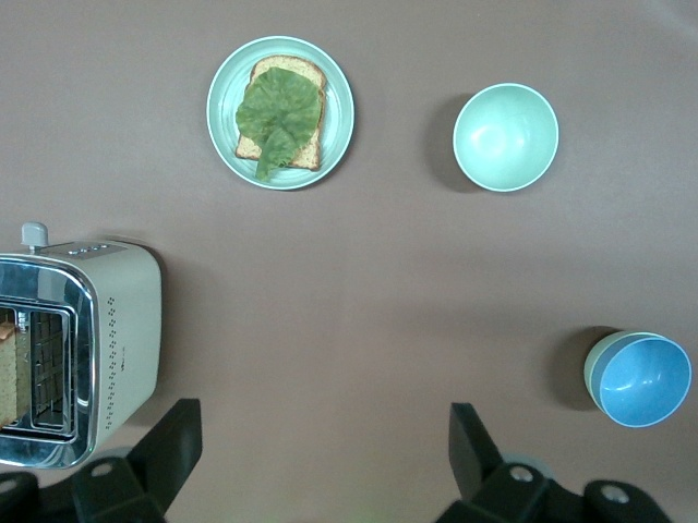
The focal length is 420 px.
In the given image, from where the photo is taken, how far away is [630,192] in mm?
600

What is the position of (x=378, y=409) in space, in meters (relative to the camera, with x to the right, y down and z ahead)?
(0.041, 0.224, 0.660)

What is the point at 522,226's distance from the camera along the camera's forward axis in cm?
61.1

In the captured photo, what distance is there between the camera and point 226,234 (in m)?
0.621

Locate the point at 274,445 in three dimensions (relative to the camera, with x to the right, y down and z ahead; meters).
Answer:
(-0.125, 0.287, 0.674)

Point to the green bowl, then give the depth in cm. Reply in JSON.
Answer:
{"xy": [589, 361], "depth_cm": 61.1}

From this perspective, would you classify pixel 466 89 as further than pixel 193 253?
No

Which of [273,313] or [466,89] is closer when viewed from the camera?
[466,89]

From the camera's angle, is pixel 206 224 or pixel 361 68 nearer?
pixel 361 68

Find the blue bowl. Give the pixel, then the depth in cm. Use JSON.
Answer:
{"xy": [646, 380], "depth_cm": 61.8}

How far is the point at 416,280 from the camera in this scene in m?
0.626

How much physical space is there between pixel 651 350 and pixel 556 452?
21.5cm

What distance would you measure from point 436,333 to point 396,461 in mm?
221

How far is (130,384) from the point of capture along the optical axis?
1.816ft

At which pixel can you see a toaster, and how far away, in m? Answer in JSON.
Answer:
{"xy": [76, 350], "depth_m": 0.467}

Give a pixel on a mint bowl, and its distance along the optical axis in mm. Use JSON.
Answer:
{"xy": [505, 137], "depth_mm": 581}

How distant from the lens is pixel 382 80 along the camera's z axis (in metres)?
0.582

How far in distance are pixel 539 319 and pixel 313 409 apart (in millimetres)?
372

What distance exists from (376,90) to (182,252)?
36.4 centimetres

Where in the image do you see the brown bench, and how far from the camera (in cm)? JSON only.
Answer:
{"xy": [360, 295], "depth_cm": 63.1}

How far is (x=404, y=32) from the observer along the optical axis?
571mm

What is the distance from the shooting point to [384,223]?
0.614m
